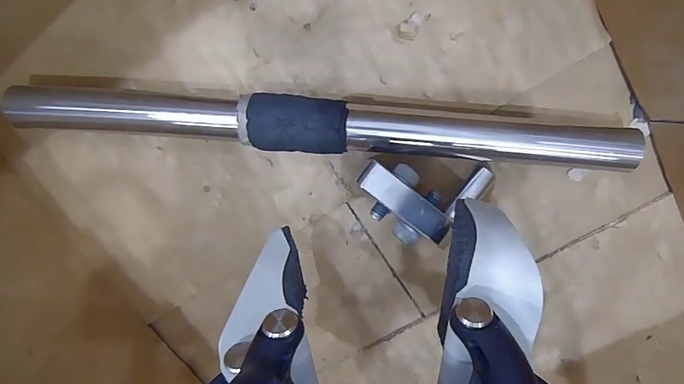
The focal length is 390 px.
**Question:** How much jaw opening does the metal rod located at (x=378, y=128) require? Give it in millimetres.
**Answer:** 16 mm.

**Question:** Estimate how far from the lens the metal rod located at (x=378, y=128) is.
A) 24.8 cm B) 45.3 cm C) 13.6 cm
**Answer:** C

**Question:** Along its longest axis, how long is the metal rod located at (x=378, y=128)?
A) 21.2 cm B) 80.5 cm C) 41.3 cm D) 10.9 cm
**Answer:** D

